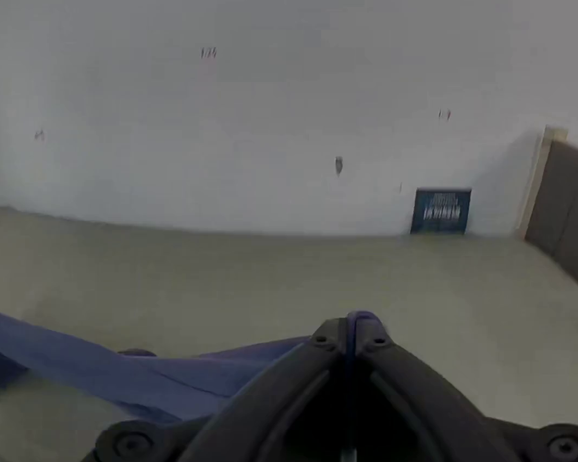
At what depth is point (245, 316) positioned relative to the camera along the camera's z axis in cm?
63.0

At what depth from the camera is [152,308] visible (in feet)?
2.113

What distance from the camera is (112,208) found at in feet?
3.022

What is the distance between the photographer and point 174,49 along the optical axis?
660mm

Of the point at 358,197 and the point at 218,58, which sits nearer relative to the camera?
the point at 218,58

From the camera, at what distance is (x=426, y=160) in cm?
69.0

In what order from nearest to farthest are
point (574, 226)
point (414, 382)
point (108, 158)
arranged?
point (414, 382)
point (574, 226)
point (108, 158)

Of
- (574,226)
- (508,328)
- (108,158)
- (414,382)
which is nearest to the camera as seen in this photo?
(414,382)

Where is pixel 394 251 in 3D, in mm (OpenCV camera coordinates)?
(283, 60, 808)

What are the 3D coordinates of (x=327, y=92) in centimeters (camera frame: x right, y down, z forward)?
(8.0, -31.7, 65.5)

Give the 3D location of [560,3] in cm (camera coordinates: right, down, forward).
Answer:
(66.0, -56.6, 40.9)

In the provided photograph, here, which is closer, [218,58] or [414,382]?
[414,382]

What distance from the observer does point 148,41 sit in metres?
0.658

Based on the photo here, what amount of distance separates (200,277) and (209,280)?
0.096 ft

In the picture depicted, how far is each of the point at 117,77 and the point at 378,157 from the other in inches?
29.22

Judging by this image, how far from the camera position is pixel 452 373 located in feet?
1.465

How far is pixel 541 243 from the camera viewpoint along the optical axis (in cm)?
69.6

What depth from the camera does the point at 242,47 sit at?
0.634 m

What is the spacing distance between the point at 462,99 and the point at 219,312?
28.89 inches

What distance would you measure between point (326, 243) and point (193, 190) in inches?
15.42

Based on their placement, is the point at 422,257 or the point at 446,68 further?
the point at 422,257

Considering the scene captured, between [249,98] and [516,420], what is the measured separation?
0.833 metres

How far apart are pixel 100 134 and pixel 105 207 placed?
0.239 meters
